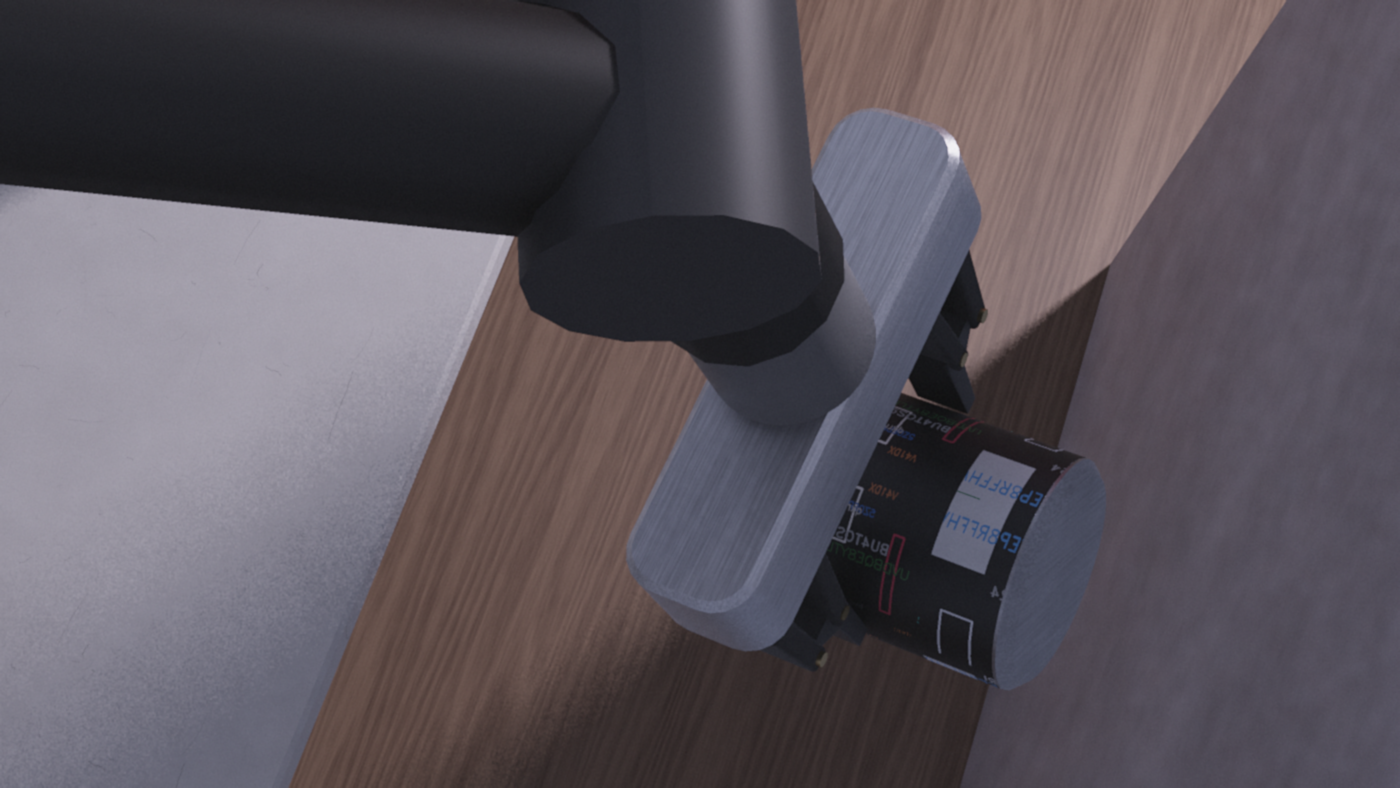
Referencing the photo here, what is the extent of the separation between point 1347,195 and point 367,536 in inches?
18.38

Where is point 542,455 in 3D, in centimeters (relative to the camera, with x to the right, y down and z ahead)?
(-10.4, 4.1, 156.4)

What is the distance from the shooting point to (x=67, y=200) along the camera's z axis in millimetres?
874

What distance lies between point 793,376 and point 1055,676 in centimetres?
77.7

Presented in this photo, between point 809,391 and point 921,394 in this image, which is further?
point 921,394

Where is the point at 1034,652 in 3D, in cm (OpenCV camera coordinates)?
(10.0, 7.8, 71.3)

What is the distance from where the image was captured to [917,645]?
71.0 cm

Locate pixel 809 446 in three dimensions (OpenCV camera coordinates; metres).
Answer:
(0.028, 0.013, 0.607)

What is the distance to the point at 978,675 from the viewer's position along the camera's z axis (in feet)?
2.318

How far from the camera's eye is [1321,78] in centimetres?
118.0

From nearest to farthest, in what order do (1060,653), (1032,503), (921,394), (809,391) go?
(809,391) → (1032,503) → (921,394) → (1060,653)

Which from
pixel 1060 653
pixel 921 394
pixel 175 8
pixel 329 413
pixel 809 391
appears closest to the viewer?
pixel 175 8

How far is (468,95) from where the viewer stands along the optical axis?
0.473m

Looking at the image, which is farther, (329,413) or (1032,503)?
(329,413)

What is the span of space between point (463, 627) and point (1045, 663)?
827 mm

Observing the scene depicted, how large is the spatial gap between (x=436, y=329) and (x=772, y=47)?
39.2 centimetres

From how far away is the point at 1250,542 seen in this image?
3.246 ft

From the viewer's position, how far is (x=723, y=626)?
0.609 meters

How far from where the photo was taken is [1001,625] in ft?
2.249

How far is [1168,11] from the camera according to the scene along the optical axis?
1761mm

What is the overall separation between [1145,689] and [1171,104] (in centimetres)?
74.5

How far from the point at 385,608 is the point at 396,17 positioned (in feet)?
3.509

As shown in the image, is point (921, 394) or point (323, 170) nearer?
point (323, 170)
